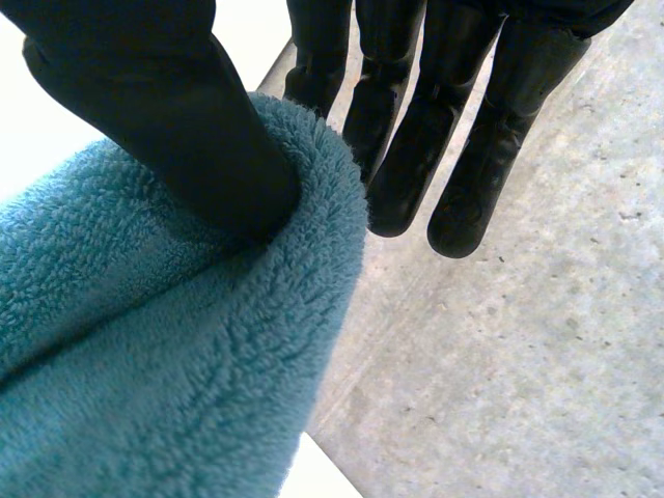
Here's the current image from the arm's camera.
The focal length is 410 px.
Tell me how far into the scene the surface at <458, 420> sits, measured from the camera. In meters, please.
0.597 m
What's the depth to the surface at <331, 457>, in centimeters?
67.1 cm
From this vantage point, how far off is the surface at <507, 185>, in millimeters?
637 mm
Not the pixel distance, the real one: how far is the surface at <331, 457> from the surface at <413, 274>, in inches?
13.0 in
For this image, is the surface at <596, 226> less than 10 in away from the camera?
No
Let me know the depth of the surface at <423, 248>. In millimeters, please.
678 mm
